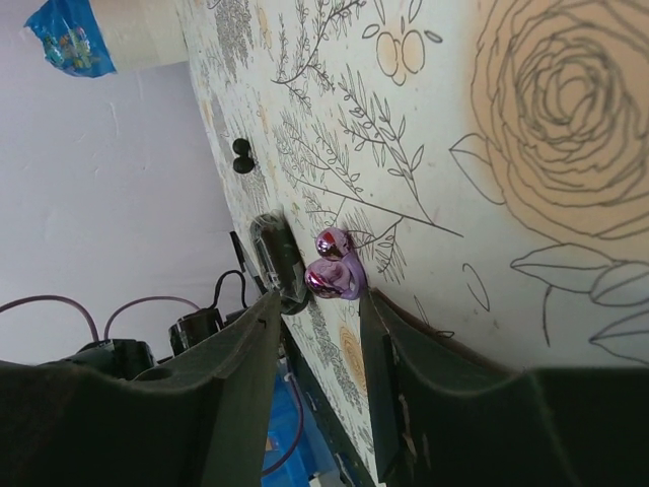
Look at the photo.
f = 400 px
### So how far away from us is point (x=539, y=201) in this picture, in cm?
6.1

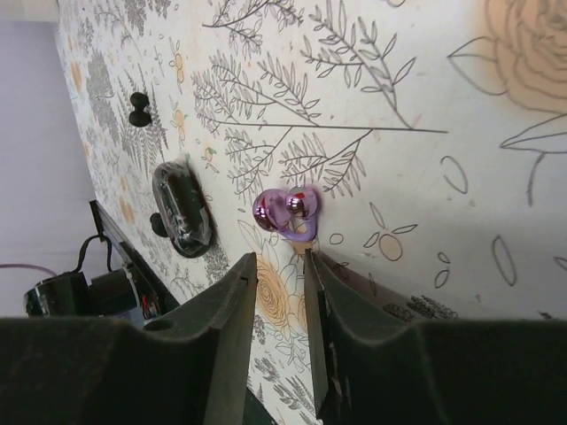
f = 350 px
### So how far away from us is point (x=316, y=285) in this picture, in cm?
10.5

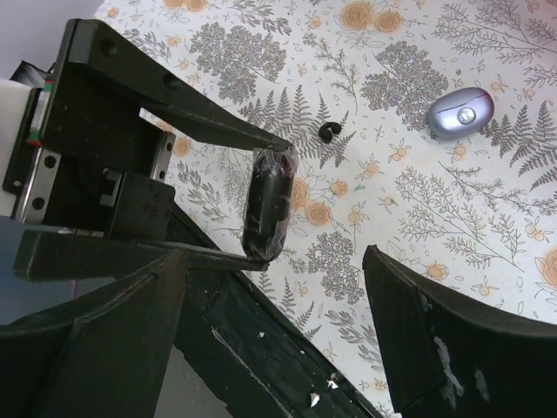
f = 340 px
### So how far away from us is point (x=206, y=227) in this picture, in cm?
44.7

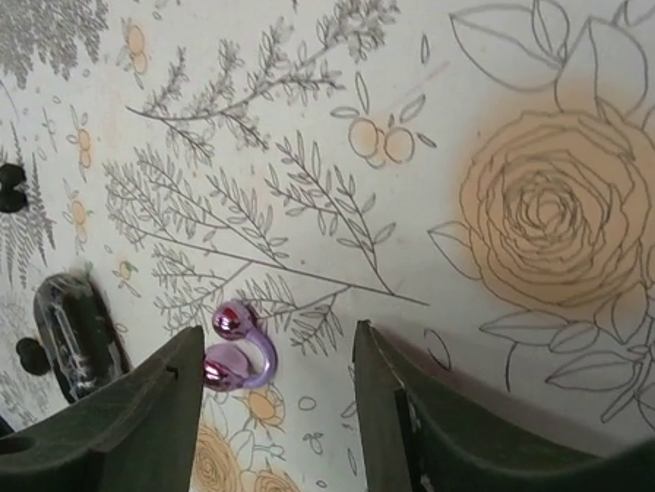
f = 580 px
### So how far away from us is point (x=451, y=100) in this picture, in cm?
12.6

